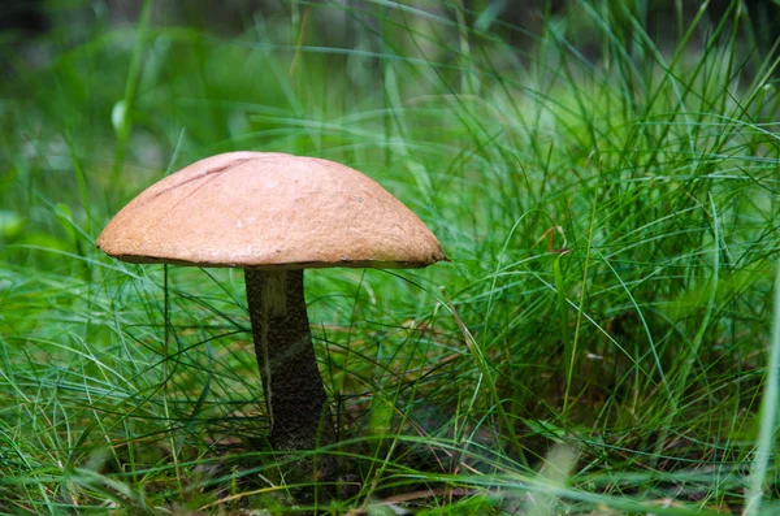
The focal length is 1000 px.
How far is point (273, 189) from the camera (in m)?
0.37
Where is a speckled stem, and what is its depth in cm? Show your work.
Position in the image: (289, 365)
Opposite edges: (268, 272), (320, 477)
Apparent span = √((320 − 268)² + (477 − 272)²) = 211 px
Actual span ≈ 9.2 cm
Distance = focal length × actual span ÷ apparent span = 1000 × 9.2 ÷ 211 = 43.6 cm
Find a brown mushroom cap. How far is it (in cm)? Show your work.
Position in the image: (269, 217)
Opposite edges: (118, 215), (423, 222)
Apparent span = √((423 − 118)² + (222 − 215)²) = 305 px
Actual span ≈ 11.3 cm
Distance = focal length × actual span ÷ apparent span = 1000 × 11.3 ÷ 305 = 37.0 cm
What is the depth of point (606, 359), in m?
0.50
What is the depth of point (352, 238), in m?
0.36
